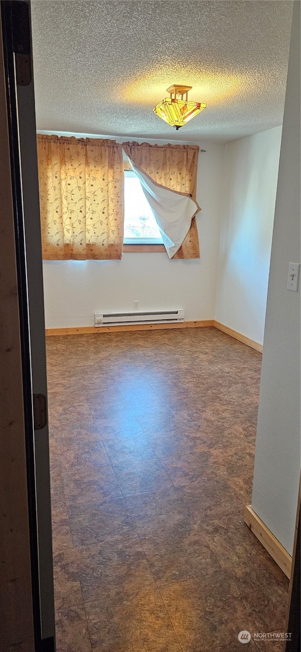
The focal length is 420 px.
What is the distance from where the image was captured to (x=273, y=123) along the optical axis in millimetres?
4035

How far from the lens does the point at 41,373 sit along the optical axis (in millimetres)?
1068

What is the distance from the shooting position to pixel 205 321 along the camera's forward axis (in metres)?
5.78

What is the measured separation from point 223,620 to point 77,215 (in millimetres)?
4245

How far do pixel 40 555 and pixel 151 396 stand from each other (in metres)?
2.38

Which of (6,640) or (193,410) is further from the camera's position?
(193,410)

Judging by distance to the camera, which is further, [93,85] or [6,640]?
[93,85]

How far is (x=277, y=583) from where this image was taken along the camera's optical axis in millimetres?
1725

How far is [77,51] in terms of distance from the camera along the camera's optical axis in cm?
228

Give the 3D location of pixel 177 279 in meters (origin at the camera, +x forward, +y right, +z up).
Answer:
(5.49, 0.35, 0.61)

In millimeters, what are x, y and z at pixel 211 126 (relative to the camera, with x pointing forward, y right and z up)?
(4195, 613, 1993)

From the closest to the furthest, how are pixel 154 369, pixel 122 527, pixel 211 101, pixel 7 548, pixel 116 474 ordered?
pixel 7 548
pixel 122 527
pixel 116 474
pixel 211 101
pixel 154 369

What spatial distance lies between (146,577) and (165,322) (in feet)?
13.1

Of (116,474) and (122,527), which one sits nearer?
(122,527)

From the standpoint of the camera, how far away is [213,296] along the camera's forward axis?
5.73 m

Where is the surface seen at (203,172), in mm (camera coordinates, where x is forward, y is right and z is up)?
(5293, 672, 1928)

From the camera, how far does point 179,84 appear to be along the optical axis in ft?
9.34

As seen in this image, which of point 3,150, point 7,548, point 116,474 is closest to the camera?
point 3,150

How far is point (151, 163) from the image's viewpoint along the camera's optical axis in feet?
16.3

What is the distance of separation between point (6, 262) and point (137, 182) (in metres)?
4.60

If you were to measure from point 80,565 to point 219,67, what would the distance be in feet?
9.06

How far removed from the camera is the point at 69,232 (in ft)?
16.1

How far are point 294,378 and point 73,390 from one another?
2.34m
